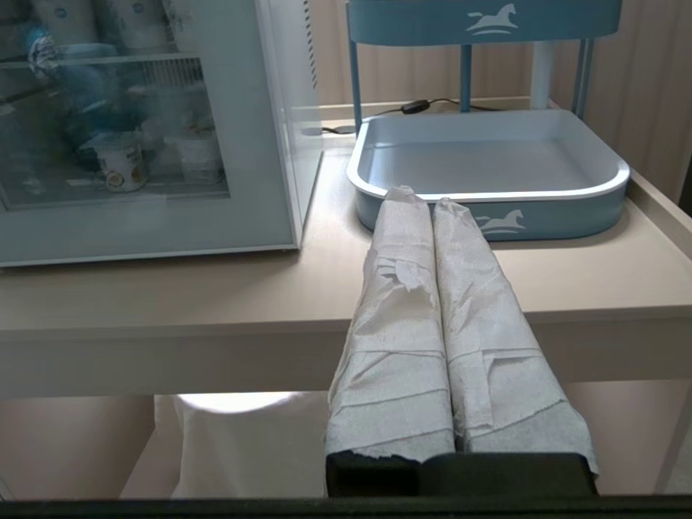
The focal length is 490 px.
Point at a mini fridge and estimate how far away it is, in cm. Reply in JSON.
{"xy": [49, 155], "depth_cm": 52.6}
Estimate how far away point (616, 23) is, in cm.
57.5
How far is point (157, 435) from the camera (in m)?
0.935
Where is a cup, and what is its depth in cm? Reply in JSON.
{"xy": [73, 19], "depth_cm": 58.7}
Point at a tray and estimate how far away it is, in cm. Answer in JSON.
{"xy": [521, 165], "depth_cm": 74.9}
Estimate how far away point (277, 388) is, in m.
0.512
